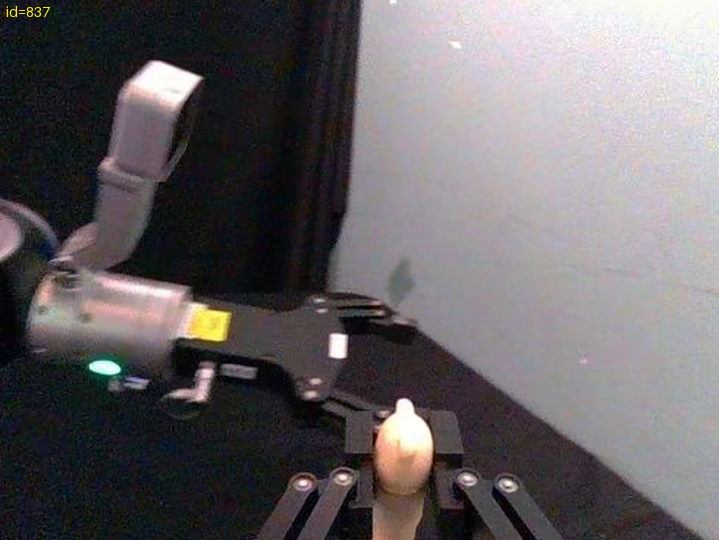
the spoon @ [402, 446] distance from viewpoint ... 144 mm
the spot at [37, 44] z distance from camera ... 783 mm
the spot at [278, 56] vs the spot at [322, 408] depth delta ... 606 mm
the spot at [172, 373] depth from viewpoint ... 336 mm
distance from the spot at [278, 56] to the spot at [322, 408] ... 747 mm
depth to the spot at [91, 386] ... 534 mm
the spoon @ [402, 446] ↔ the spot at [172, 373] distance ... 226 mm
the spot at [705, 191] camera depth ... 432 mm
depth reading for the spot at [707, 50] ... 426 mm
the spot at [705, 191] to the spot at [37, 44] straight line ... 826 mm
